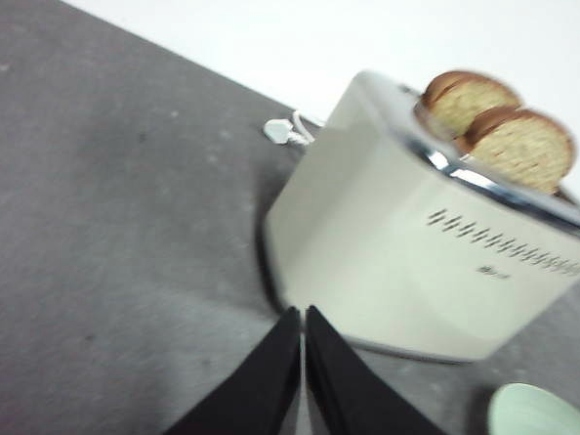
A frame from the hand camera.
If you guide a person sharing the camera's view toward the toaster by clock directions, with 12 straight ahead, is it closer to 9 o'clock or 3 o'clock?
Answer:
3 o'clock
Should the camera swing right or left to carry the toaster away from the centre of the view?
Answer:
Left
